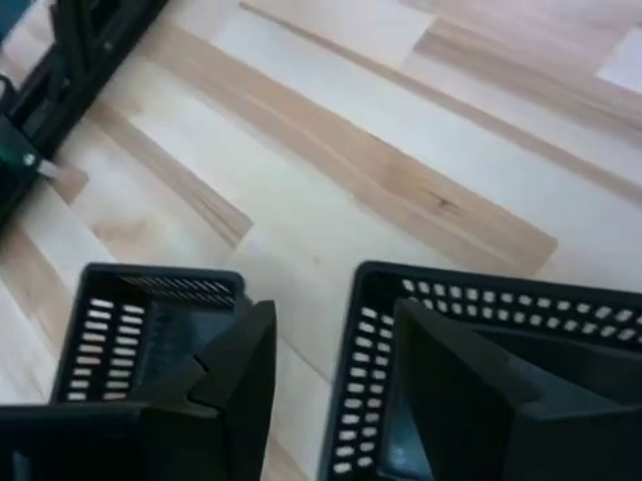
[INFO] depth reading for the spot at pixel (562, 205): 23.0 cm
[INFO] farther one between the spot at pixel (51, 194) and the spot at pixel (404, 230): the spot at pixel (51, 194)
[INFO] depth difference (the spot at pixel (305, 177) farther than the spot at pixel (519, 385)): 22.0 cm
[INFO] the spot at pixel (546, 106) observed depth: 24.6 cm
